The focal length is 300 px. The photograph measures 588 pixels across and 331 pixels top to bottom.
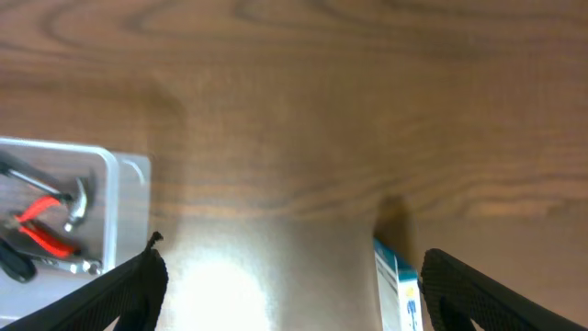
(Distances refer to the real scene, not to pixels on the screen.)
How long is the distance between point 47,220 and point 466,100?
0.547 metres

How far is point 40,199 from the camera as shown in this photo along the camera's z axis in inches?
14.70

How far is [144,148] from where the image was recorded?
1.221 ft

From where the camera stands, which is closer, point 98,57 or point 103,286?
point 103,286

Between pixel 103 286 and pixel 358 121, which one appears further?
pixel 358 121

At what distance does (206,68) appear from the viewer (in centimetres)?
36.6

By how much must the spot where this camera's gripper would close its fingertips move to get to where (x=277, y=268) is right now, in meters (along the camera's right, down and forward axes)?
(-0.017, 0.097, 0.281)

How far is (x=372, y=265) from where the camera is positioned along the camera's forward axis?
37.2 centimetres

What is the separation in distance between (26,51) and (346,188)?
43.5cm

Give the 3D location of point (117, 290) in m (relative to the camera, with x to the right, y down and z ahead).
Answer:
(-0.041, 0.030, 0.070)

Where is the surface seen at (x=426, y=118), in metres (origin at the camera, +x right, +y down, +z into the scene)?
(0.165, -0.056, 0.362)

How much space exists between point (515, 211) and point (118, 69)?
0.522 metres

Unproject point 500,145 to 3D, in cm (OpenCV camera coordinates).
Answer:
(25.6, -2.3, 36.2)

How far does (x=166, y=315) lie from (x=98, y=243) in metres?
0.128

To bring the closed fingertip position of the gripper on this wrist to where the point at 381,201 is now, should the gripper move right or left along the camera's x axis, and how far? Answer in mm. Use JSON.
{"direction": "right", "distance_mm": 112}

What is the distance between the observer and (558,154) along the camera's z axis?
36.0 cm

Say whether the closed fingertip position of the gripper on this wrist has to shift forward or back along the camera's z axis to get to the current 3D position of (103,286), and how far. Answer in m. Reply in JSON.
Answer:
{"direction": "back", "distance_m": 0.027}

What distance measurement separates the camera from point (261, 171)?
37.0 centimetres

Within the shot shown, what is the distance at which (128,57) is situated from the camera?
0.367 meters

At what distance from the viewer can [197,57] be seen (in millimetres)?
366

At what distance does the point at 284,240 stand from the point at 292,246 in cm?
1.3

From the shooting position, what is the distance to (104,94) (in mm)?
370

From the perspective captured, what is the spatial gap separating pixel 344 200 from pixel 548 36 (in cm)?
31.5

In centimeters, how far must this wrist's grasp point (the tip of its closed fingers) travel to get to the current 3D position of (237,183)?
28.5
